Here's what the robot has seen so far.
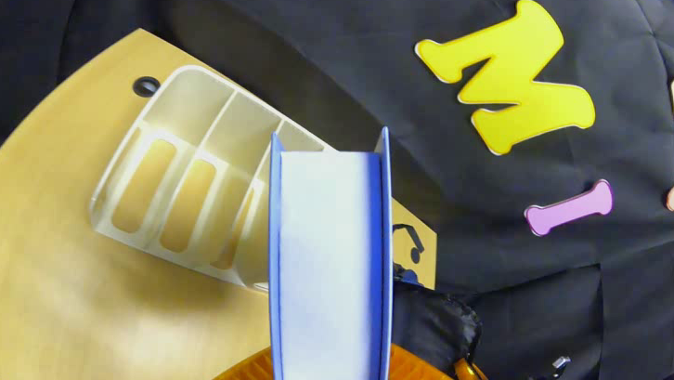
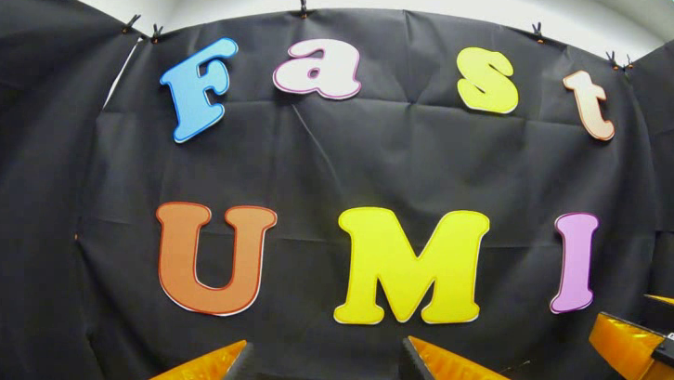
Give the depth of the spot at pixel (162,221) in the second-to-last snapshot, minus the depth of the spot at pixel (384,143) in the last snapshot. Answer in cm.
-32.2cm

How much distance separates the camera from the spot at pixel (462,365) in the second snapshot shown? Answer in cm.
approx. 9.2cm

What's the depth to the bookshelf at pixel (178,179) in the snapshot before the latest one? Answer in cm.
approx. 42.3cm

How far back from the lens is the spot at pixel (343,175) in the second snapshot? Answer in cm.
approx. 69.7cm

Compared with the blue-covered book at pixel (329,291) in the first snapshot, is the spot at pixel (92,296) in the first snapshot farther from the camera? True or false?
true

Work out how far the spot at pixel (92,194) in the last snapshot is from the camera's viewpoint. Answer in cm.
approx. 64.1cm

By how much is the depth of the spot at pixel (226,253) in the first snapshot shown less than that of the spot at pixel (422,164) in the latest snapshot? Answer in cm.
24.1cm

